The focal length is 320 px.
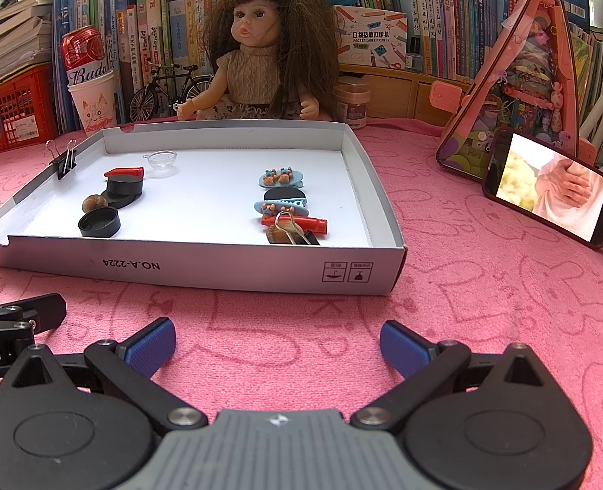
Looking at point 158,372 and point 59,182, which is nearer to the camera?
point 158,372

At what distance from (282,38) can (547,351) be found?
41.4 cm

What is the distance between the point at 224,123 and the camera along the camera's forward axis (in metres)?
0.340

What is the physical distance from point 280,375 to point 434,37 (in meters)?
0.535

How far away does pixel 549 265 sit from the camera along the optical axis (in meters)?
0.218

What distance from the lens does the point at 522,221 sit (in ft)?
0.893

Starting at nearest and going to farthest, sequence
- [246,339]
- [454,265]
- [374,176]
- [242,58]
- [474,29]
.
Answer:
[246,339]
[454,265]
[374,176]
[242,58]
[474,29]

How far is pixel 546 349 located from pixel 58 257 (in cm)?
31.5

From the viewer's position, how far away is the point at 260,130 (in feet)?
1.129

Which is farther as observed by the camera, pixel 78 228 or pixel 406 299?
pixel 78 228

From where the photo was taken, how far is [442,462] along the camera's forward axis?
4.1 centimetres

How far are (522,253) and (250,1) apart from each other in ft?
1.310

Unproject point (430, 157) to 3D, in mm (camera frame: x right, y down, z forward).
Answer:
(167, -112, 382)

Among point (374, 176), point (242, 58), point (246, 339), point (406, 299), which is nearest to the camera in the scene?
point (246, 339)

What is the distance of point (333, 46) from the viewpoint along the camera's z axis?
13.69 inches

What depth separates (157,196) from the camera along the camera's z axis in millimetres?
260

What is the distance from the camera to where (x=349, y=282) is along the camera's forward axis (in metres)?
0.177

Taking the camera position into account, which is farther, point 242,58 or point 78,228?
point 242,58

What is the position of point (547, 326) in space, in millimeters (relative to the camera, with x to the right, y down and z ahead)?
(167, 54, 165)

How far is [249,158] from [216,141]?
53 mm

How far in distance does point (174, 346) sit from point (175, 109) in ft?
1.493

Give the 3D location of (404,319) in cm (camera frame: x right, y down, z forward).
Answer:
(5.9, 4.2, 17.3)

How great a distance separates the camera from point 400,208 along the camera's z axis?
27.1cm
